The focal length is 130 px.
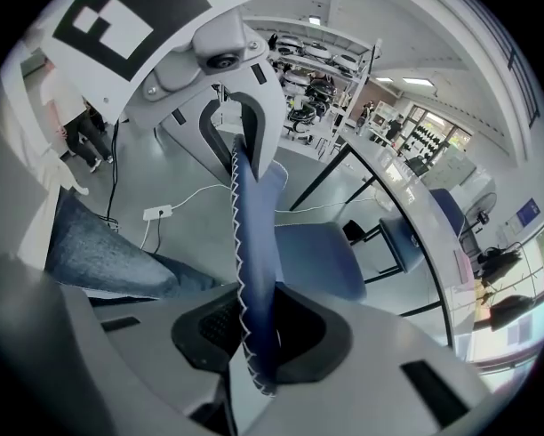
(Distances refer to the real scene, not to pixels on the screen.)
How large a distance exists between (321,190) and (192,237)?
1.361 m

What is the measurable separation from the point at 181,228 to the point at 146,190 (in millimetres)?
627

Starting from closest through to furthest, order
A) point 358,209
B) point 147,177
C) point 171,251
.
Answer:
point 171,251
point 147,177
point 358,209

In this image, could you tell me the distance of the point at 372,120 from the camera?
14.770 ft

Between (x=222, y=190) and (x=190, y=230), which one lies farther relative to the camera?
(x=222, y=190)

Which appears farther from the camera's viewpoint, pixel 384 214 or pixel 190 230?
pixel 384 214

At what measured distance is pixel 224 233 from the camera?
0.993 meters

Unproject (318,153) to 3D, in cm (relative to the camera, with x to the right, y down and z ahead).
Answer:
(93.2, -127.8, 244.2)

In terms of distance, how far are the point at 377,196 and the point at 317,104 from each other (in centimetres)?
153.8

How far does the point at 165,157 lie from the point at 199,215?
1.022m

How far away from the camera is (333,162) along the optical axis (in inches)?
28.99

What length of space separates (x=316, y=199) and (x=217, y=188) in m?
1.011

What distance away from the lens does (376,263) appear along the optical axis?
106.5cm

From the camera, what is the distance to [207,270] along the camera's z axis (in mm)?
817

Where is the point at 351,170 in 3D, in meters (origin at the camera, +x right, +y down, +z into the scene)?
(1.763, -1.048, 2.638)

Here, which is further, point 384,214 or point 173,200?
point 384,214

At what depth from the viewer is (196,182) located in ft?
3.864

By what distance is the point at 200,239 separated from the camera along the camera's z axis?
3.006ft

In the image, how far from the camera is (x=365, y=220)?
1387 millimetres

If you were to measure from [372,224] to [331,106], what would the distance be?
149.0cm

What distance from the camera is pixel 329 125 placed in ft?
6.299

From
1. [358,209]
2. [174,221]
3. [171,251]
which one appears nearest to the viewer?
[171,251]

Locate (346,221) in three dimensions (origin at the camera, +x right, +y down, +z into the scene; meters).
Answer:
(0.778, 0.033, 1.308)
